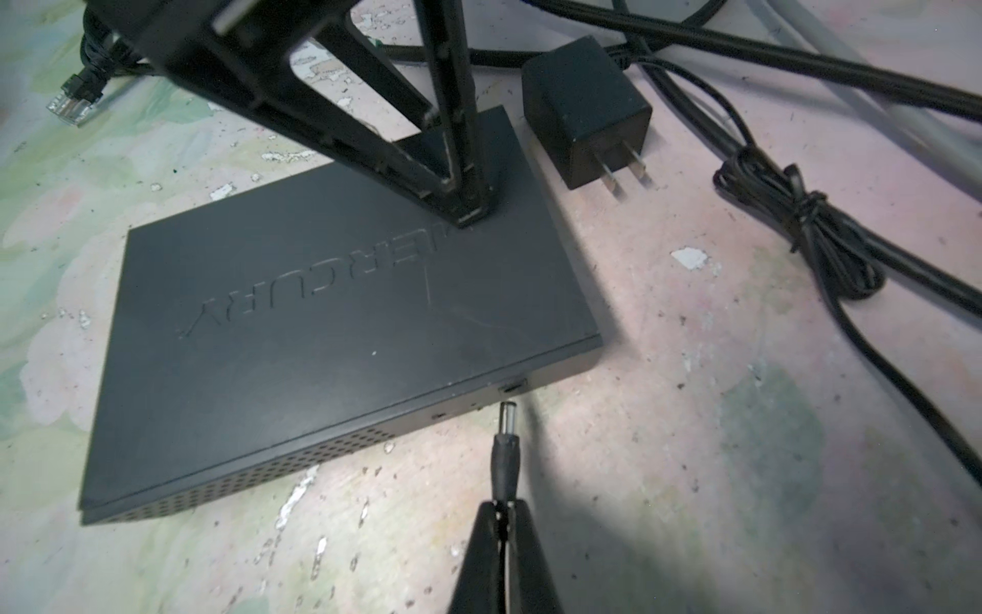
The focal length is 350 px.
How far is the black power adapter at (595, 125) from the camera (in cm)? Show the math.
True size ≈ 5.5 cm
Endpoints: (549, 51), (622, 167)
Size in the image = √((622 − 549)² + (167 − 51)²) = 137 px
Depth = focal length × true size / size in the image = 350 × 5.5 / 137 = 14.1 cm
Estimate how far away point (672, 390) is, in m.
0.117
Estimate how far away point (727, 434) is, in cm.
11.1
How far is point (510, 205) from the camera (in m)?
0.125
